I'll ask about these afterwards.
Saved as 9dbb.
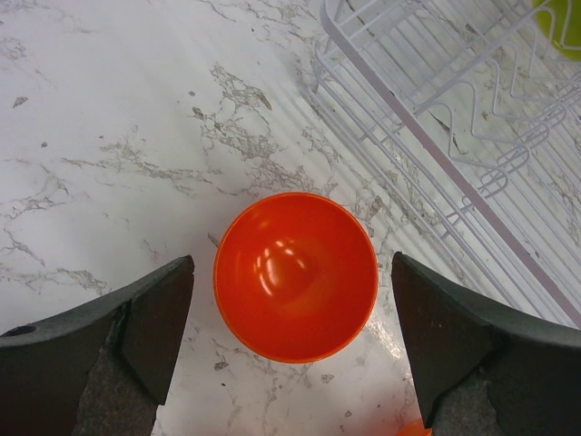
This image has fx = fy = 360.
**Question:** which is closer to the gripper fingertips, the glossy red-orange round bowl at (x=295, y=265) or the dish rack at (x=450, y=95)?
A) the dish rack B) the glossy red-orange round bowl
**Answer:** B

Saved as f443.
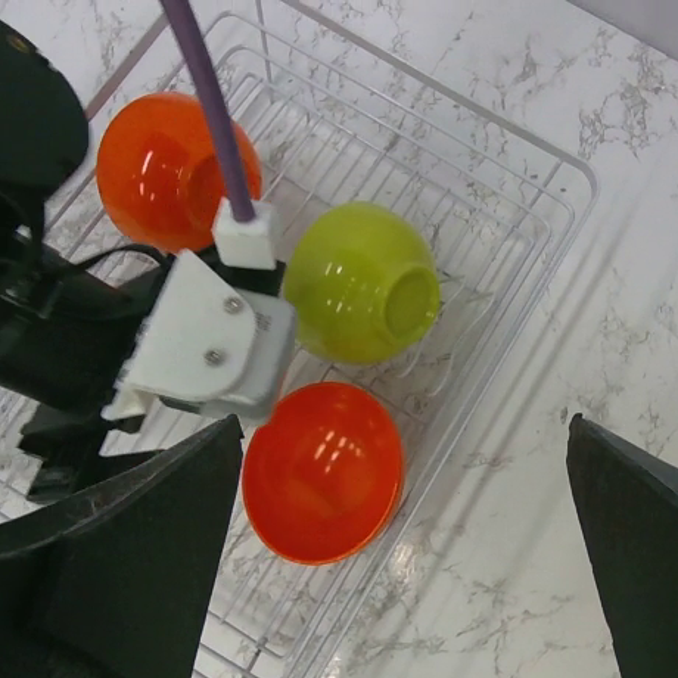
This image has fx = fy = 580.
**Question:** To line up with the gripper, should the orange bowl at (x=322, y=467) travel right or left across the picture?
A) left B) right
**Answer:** B

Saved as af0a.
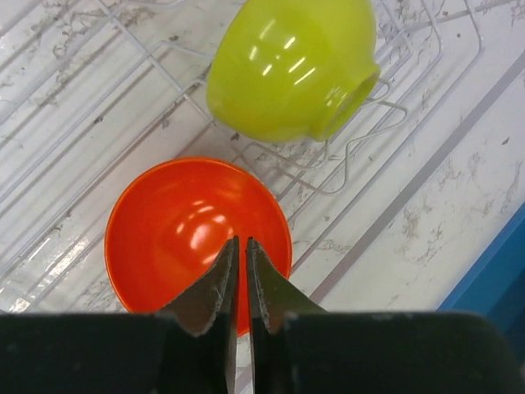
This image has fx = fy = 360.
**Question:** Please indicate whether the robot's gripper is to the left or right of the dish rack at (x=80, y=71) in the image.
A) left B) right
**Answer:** B

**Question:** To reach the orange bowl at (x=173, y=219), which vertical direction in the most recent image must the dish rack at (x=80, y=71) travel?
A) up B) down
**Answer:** B

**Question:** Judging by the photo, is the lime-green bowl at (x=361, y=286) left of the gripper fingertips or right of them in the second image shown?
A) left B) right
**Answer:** A

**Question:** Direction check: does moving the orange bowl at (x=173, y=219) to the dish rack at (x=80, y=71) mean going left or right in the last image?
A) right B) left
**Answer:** B

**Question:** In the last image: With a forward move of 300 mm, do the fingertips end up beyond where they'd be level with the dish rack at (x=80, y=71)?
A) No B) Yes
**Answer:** B

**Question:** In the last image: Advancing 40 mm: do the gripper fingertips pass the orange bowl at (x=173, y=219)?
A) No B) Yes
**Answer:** A

